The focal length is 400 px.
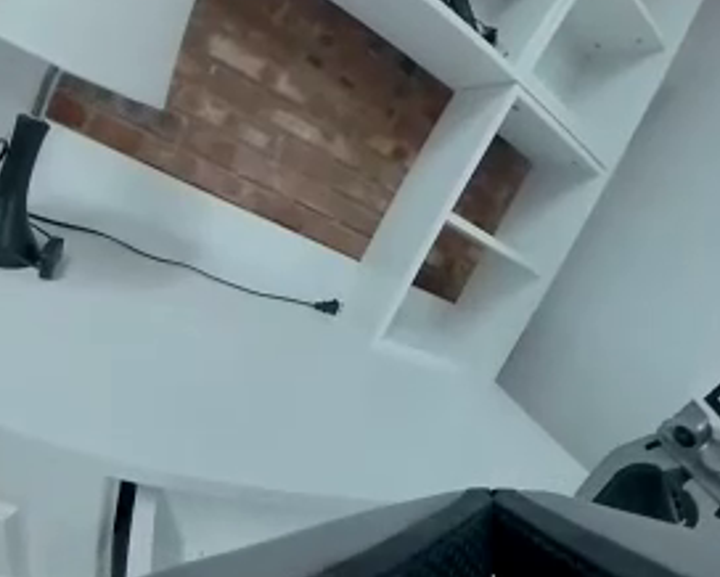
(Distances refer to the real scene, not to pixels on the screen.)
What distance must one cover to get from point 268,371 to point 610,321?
34.09 inches

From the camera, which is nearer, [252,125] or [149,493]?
[149,493]

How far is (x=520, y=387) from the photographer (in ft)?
3.602

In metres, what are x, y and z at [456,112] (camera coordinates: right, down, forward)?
(0.176, -0.352, 0.742)

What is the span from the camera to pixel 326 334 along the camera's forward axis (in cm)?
64.3

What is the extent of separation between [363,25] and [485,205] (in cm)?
51.8

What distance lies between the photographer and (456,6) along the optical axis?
620 mm

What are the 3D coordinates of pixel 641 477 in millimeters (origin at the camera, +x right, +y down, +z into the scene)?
(199, 143, 225)

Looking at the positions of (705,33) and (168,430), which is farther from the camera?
(705,33)

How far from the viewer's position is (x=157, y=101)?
0.381 metres

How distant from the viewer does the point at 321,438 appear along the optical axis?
39.0cm

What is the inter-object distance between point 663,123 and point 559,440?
1014mm

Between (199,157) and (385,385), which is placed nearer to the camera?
(385,385)

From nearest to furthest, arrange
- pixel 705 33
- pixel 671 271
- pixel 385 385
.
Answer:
pixel 385 385 < pixel 671 271 < pixel 705 33

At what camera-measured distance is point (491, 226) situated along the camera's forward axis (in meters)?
1.017

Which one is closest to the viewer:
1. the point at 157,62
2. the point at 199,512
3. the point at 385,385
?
the point at 199,512

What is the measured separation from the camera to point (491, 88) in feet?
2.161

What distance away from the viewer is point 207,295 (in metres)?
0.570

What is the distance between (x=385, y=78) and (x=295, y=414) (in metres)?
0.728

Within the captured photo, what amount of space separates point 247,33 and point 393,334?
65.4 centimetres

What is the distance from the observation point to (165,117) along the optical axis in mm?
766

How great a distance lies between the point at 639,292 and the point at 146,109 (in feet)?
3.869

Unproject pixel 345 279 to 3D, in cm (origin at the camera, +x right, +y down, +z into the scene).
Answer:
(-3.2, -2.0, 88.1)
